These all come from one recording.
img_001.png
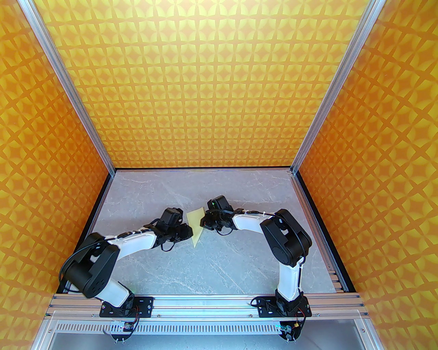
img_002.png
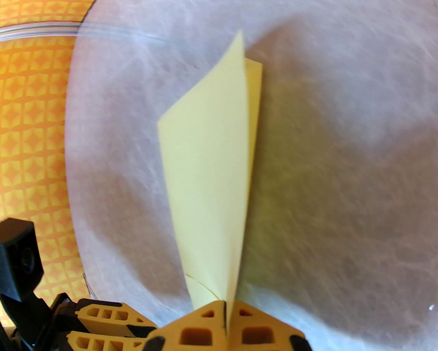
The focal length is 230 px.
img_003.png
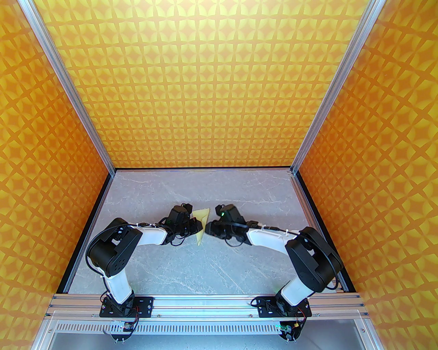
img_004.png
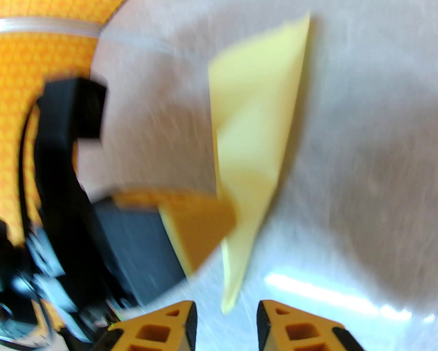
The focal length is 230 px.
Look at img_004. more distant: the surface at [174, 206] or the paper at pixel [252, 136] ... paper at pixel [252, 136]
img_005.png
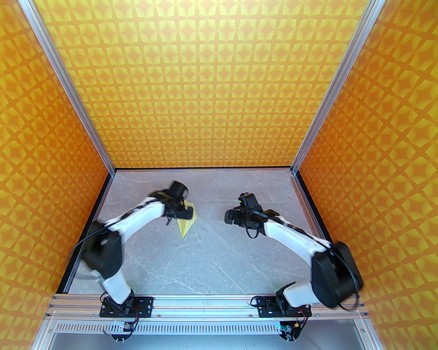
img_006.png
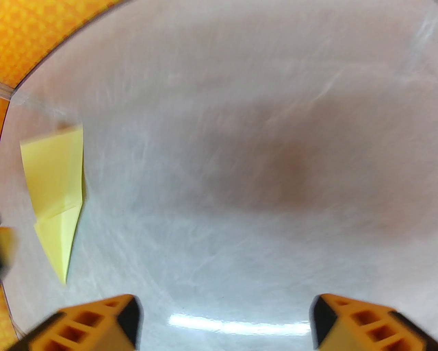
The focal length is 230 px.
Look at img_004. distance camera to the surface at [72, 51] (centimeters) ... 46
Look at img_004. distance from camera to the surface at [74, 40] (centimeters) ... 45
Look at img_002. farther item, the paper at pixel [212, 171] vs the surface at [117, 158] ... surface at [117, 158]
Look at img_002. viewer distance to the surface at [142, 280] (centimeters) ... 20
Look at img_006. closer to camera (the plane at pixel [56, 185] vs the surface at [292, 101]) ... surface at [292, 101]
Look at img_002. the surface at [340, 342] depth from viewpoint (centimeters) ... 8
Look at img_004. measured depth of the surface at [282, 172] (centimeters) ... 13
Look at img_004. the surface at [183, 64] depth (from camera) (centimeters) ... 19
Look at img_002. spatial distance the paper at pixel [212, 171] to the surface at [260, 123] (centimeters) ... 3
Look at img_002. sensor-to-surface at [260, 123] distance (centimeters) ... 9
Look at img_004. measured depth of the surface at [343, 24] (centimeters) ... 9
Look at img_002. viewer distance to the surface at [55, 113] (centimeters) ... 45
